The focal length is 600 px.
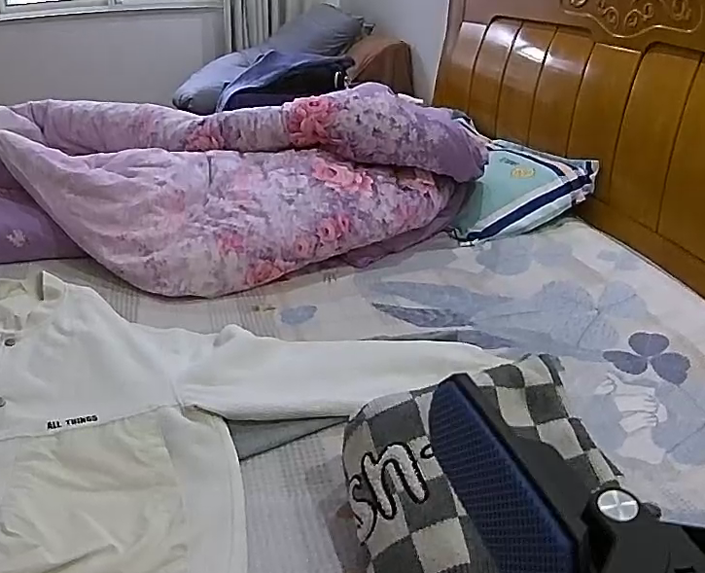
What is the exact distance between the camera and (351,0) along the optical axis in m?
3.178

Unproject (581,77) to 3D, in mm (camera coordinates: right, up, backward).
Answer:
(607, 490, -1385)

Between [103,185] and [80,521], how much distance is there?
726 mm

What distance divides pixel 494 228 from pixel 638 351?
47.8 cm

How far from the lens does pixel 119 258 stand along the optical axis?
3.322 ft

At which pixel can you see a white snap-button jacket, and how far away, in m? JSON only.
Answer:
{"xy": [51, 483], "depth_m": 0.563}

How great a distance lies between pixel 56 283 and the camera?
0.881m

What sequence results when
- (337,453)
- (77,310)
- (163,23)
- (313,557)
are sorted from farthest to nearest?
(163,23) > (77,310) > (337,453) > (313,557)

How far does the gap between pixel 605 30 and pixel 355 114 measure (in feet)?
2.303

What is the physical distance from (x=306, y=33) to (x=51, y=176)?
1.964 meters

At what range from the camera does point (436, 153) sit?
1.200 metres

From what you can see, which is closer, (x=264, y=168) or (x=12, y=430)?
(x=12, y=430)

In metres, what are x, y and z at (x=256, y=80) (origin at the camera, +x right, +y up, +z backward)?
(-0.380, 0.854, -2.380)

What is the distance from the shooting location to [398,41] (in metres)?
2.622

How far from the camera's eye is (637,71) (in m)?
1.206

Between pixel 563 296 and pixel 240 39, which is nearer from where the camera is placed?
pixel 563 296

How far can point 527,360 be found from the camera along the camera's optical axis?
0.686 meters

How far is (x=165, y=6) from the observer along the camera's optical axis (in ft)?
10.039
